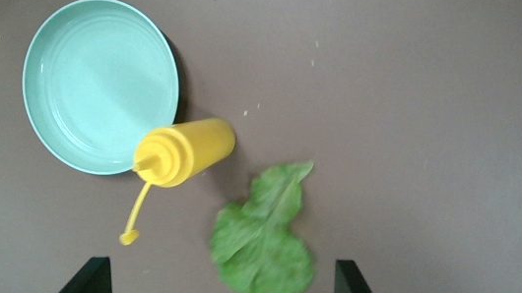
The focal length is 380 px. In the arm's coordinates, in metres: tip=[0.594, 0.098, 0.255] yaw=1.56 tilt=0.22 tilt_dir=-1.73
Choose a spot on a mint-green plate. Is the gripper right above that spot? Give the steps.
Mint-green plate: at (101, 81)
Where the gripper would land: (290, 164)
Gap right in the image ≈ -0.220 m
Gap up in the image ≈ 0.095 m
Image right, in the arm's axes = (cos(yaw), sin(yaw)) = (cos(1.56), sin(1.56)) = (0.011, 1.000)
Image up, in the arm's axes = (-sin(yaw), cos(yaw)) = (-1.000, 0.011)
Move = gap right * image right + gap up * image up = -0.220 * (0.011, 1.000) + 0.095 * (-1.000, 0.011) = (-0.097, -0.219) m
Target = tip + move = (0.594, 0.098) + (-0.097, -0.219) = (0.497, -0.121) m
Distance to move = sqrt((-0.097)^2 + (-0.219)^2) = 0.240 m
Lined up (within 0.02 m)? 0.240 >= 0.02, so no
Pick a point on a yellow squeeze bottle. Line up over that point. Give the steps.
Yellow squeeze bottle: at (173, 152)
Where the gripper would land: (290, 164)
Gap right in the image ≈ -0.070 m
Gap up in the image ≈ 0.033 m
Image right, in the arm's axes = (cos(yaw), sin(yaw)) = (cos(1.56), sin(1.56)) = (0.011, 1.000)
Image up, in the arm's axes = (-sin(yaw), cos(yaw)) = (-1.000, 0.011)
Move = gap right * image right + gap up * image up = -0.070 * (0.011, 1.000) + 0.033 * (-1.000, 0.011) = (-0.034, -0.070) m
Target = tip + move = (0.594, 0.098) + (-0.034, -0.070) = (0.560, 0.028) m
Distance to move = sqrt((-0.034)^2 + (-0.070)^2) = 0.078 m
Already lined up (within 0.02 m)? 0.078 >= 0.02, so no
